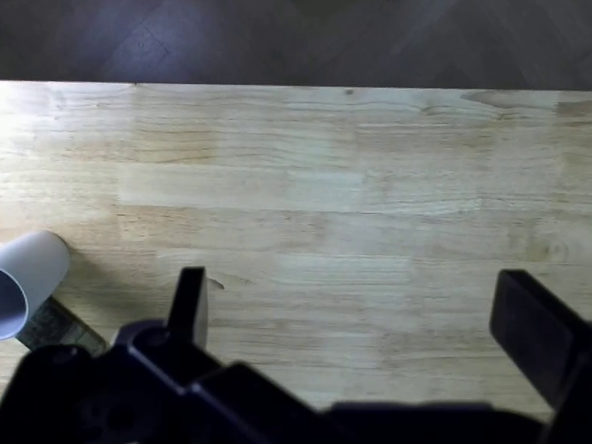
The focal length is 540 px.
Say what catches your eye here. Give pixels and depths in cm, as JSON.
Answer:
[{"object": "mug", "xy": [41, 265], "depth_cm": 55.5}]

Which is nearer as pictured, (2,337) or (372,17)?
(2,337)

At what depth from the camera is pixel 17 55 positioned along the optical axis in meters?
1.223

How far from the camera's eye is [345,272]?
2.101 feet

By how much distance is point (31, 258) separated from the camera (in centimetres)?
54.6

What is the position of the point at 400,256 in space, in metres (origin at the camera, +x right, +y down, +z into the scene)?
(0.120, 0.040, 0.635)

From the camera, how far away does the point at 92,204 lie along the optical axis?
2.003ft

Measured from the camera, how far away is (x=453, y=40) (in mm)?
1226

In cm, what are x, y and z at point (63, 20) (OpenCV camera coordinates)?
(-54.0, -46.8, 120.8)

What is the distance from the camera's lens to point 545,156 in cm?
60.3

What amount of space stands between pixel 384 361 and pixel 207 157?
0.331 meters

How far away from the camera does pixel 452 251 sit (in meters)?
0.633

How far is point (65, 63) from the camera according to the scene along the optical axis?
4.041 feet

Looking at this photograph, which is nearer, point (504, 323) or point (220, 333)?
point (504, 323)

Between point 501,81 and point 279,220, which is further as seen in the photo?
point 501,81

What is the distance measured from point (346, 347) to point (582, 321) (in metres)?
0.552

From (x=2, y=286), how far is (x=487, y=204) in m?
0.557

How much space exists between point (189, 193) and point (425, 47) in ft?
2.705
